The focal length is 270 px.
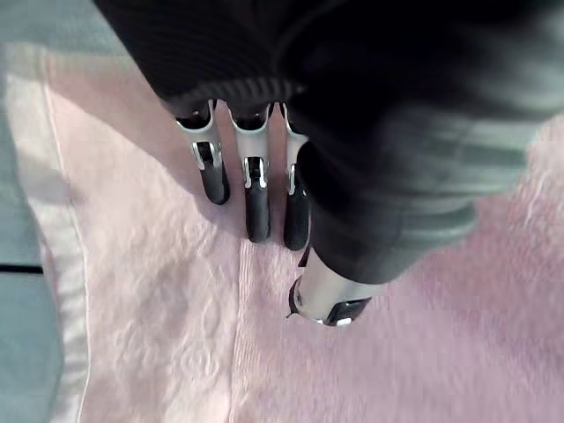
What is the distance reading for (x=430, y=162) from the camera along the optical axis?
0.053m

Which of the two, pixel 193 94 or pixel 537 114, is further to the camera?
pixel 193 94

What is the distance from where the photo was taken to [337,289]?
83 mm

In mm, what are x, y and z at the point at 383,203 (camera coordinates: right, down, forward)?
(21, -4, 60)

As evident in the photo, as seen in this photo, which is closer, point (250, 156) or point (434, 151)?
point (434, 151)

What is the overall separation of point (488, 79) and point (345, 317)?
78 mm

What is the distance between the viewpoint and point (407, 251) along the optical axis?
0.065 m

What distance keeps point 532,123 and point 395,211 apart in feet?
0.096

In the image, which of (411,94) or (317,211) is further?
(317,211)

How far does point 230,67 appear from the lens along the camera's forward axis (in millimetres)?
64

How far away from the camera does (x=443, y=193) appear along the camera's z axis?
5.6 cm

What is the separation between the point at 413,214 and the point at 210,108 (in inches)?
3.52

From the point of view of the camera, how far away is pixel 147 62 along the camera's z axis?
0.070 m

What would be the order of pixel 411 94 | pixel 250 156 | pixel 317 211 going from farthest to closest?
1. pixel 250 156
2. pixel 317 211
3. pixel 411 94

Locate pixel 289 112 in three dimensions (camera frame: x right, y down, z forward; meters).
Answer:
(0.000, -0.026, 0.065)

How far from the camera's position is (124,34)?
0.066 metres

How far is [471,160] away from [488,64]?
1.6cm

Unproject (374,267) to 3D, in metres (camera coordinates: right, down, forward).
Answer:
(0.023, 0.013, 0.071)

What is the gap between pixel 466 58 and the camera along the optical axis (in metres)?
0.043

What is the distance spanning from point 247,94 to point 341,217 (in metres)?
0.041

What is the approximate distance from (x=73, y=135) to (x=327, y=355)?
7.14 inches

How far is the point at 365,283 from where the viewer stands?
76 millimetres

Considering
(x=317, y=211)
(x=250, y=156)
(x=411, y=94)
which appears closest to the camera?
(x=411, y=94)
